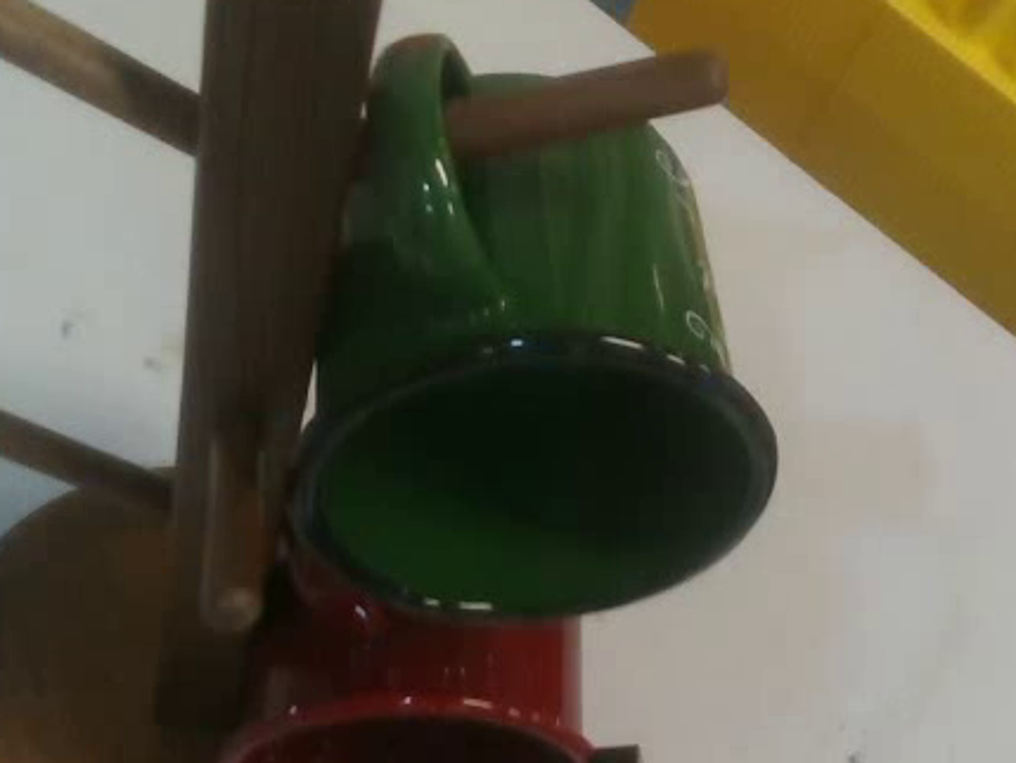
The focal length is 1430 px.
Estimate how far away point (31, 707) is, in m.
0.419
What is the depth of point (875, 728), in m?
0.532
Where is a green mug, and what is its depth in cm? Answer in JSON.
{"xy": [536, 441], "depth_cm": 31.0}
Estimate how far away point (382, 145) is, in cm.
22.6
